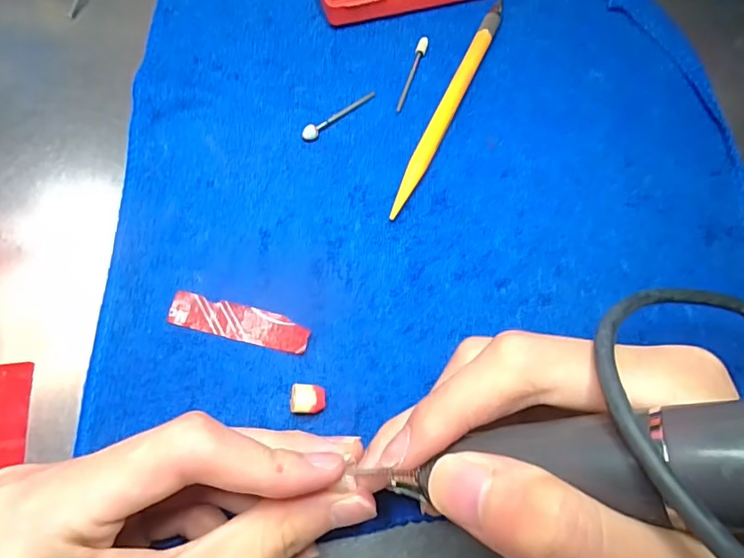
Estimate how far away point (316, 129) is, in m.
0.241
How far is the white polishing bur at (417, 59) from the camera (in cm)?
25.4
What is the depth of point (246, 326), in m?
0.209
